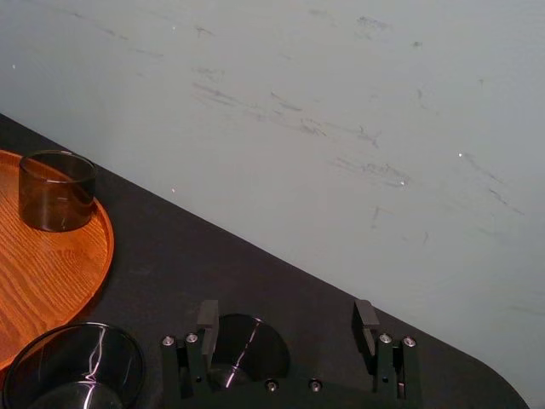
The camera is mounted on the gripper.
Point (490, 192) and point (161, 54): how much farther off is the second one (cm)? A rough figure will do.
6 cm
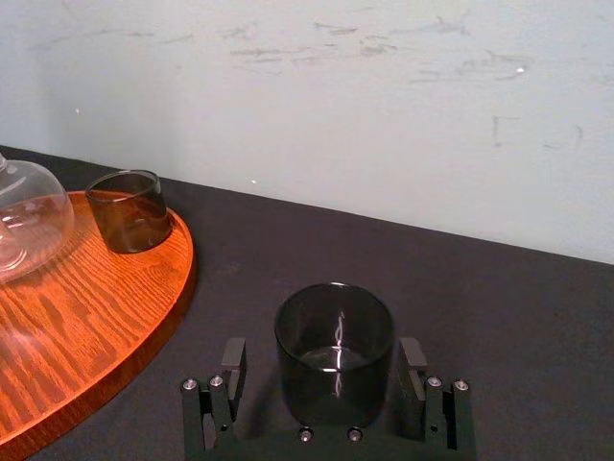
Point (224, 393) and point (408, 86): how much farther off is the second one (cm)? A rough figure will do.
19 cm
